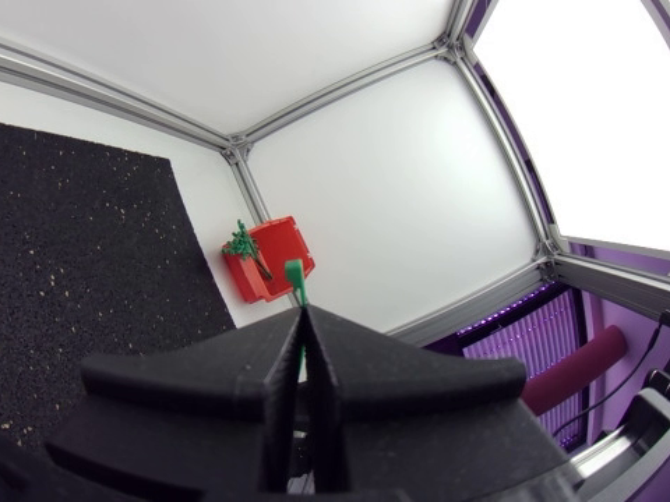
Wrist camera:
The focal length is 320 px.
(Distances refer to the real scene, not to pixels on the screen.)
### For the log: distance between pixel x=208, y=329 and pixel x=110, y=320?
It's about 7.4 in.

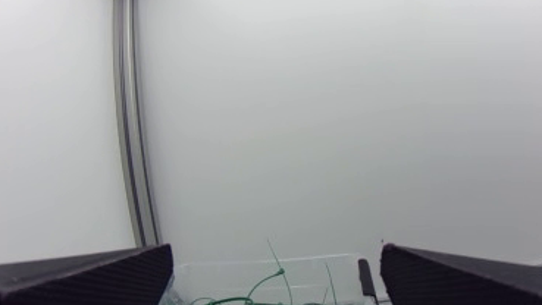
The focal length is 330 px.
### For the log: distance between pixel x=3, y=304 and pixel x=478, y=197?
It's about 25.5 in.

